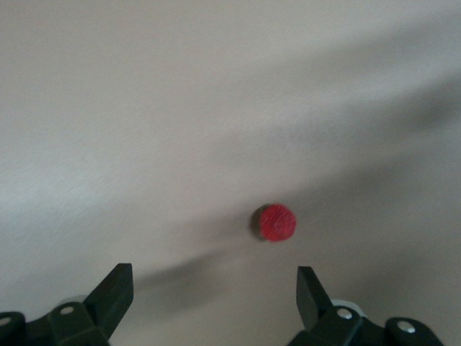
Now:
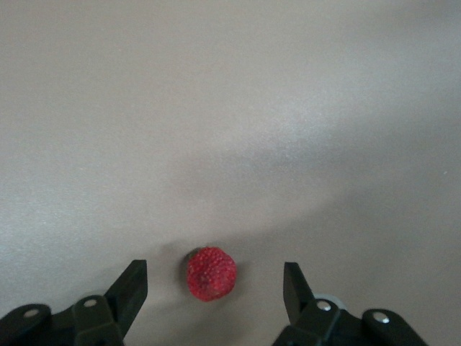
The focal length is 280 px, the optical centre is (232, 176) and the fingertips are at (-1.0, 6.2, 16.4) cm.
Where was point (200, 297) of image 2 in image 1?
[270, 238]
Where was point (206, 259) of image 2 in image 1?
[277, 211]
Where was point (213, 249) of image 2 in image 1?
[280, 206]
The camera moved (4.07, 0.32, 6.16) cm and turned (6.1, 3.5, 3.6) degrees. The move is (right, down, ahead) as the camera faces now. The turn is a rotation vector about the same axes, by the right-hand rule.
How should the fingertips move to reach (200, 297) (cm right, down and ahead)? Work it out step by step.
Match in image 1: (270, 238)
Lens distortion: small
With the camera's turn undone = (270, 238) rotated by (-6.1, -3.5, -3.6) degrees = (258, 268)
Disparity in x = 258 - 200 = 58 px
Pixels from centre = 258 - 232 = 26 px
Depth = (focal length × move right - pixels from centre × move ahead) / disparity = (280 × 4.07 - 26 × 6.16) / 58 = (1139.6 - 160.16) / 58 = 979.44 / 58 = 16.9 cm
Right of the camera = (x - centre x) × depth / focal length = (200 - 232) × 16.9 / 280 = -1.9 cm
Down from the camera = (y - centre y) × depth / focal length = (297 - 176) × 16.9 / 280 = 7.3 cm
From the fingertips = (right, down, depth) - fingertips = (-1.9, 7.3, 16.9) - (-1.0, 6.2, 16.4) = (-0.9, 1.1, 0.5) cm
Between the fingers? maybe
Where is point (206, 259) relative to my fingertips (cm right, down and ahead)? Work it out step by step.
Match in image 1: (277, 211)
Lens distortion: small
With the camera's turn undone = (277, 211) rotated by (-6.1, -3.5, -3.6) degrees = (263, 239)
Disparity in x = 263 - 206 = 57 px
Pixels from centre = 263 - 232 = 31 px
Depth = (focal length × move right - pixels from centre × move ahead) / disparity = (280 × 4.07 - 31 × 6.16) / 57 = (1139.6 - 190.96) / 57 = 948.64 / 57 = 16.6 cm
Right of the camera = (x - centre x) × depth / focal length = (206 - 232) × 16.6 / 280 = -1.5 cm
Down from the camera = (y - centre y) × depth / focal length = (259 - 176) × 16.6 / 280 = 4.9 cm
From the fingertips = (right, down, depth) - fingertips = (-1.5, 4.9, 16.6) - (-1.0, 6.2, 16.4) = (-0.5, -1.3, 0.2) cm
Between the fingers? maybe
